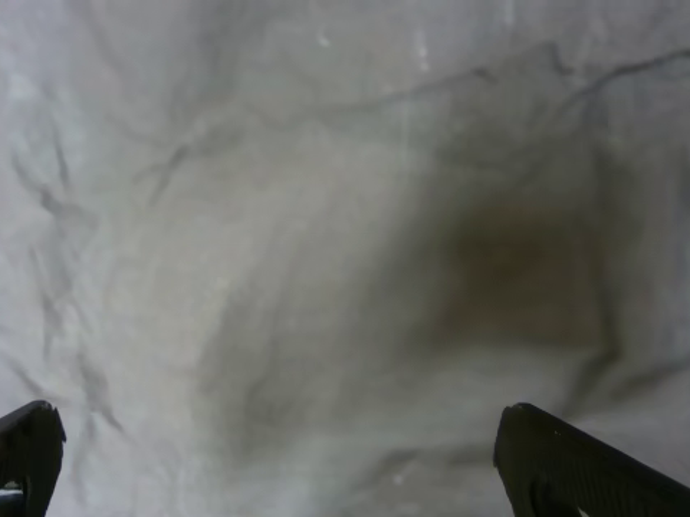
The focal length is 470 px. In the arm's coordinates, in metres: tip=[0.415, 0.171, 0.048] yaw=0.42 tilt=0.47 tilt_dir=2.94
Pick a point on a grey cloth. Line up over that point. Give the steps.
Grey cloth: pixel (288, 229)
Spot straight below the gripper: (349, 341)
Error right in the picture ≈ -0.022 m
Error up in the picture ≈ 0.035 m
Picture right, in the arm's axes = (cos(yaw), sin(yaw)) = (cos(0.42), sin(0.42)) = (0.913, 0.408)
Picture up, in the arm's axes = (-sin(yaw), cos(yaw)) = (-0.408, 0.913)
Move = error right * picture right + error up * picture up = -0.022 * (0.913, 0.408) + 0.035 * (-0.408, 0.913) = (-0.034, 0.023) m
Target = tip + move = (0.415, 0.171) + (-0.034, 0.023) = (0.381, 0.194) m
Length of the move = sqrt((-0.034)^2 + 0.023^2) = 0.041 m
Lined up before the move (within 0.02 m)? 0.041 >= 0.02, so no
